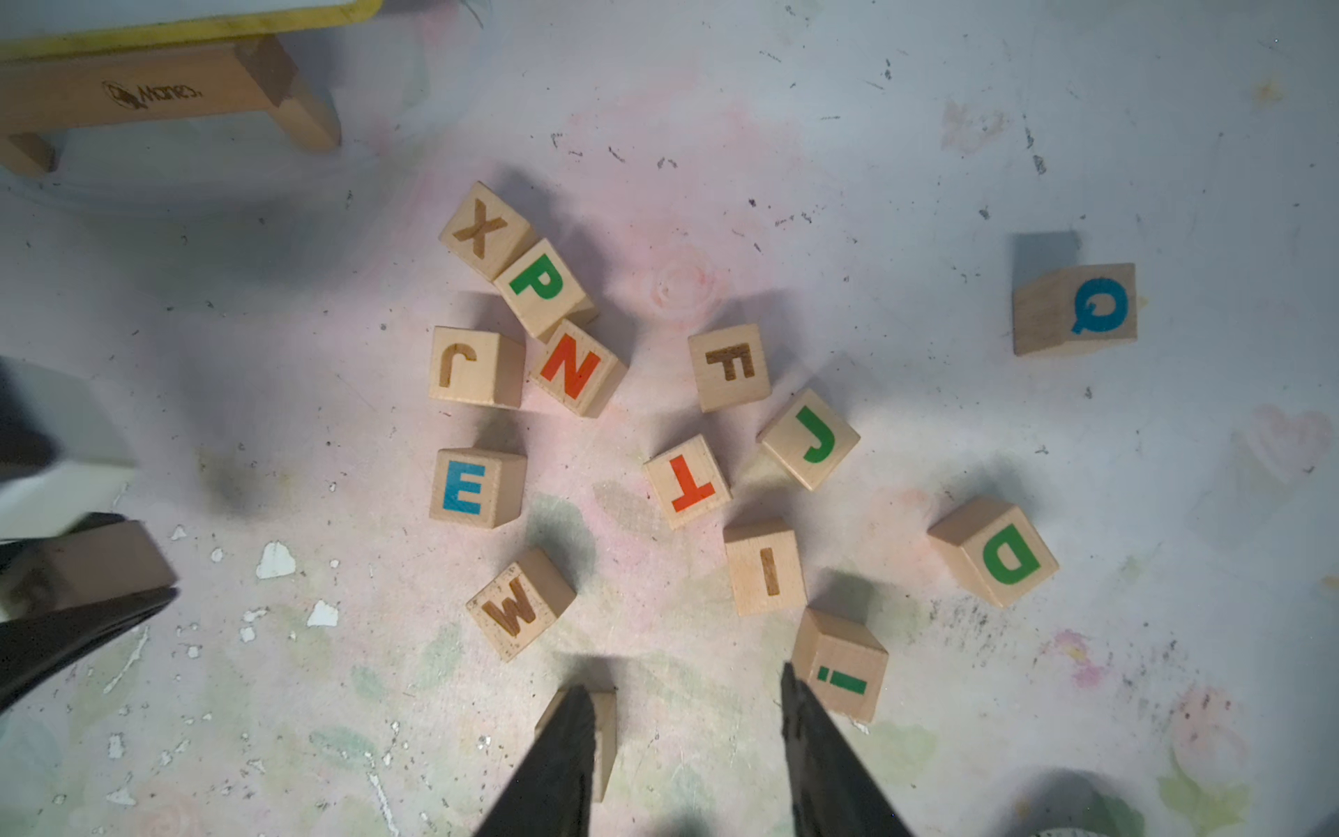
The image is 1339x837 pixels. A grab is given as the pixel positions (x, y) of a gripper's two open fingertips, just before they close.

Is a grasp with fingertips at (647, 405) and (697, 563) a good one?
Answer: Yes

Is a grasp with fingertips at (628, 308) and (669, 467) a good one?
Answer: No

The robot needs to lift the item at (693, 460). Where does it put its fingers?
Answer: [[640, 502], [737, 451]]

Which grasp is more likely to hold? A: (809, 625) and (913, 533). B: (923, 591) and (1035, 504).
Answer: B

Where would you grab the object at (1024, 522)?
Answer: [[970, 448], [989, 639]]

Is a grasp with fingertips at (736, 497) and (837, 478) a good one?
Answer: No

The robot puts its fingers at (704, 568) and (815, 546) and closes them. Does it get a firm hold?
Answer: Yes

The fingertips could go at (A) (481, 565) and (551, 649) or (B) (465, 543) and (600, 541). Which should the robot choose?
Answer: A

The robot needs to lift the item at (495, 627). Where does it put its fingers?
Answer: [[464, 589], [599, 595]]

